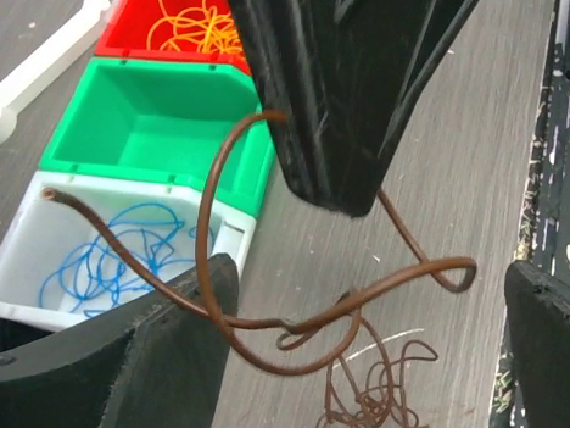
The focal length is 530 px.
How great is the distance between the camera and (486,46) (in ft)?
1.67

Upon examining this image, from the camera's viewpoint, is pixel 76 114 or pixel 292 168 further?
pixel 76 114

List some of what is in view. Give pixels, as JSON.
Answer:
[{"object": "brown cable", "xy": [434, 263]}]

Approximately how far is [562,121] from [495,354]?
0.23m

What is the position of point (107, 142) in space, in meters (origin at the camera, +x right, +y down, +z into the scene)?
(-0.166, -0.069, 0.538)

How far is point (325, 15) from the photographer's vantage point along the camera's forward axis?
0.09 metres

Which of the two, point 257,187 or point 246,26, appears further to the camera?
point 257,187

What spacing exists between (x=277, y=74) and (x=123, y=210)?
0.41m

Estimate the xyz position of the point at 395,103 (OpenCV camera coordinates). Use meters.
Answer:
(0.021, -0.021, 0.099)

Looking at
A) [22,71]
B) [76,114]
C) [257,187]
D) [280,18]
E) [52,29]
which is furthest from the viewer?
[52,29]

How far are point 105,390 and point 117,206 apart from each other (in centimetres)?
40.9

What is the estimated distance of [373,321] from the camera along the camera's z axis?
1.407ft

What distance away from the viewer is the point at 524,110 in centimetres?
46.9

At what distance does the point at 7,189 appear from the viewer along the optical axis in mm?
583

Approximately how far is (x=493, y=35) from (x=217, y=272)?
0.48 m

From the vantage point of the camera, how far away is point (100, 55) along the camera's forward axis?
519mm

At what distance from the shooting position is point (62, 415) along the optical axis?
7.3cm

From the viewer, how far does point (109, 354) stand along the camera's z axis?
0.09 m
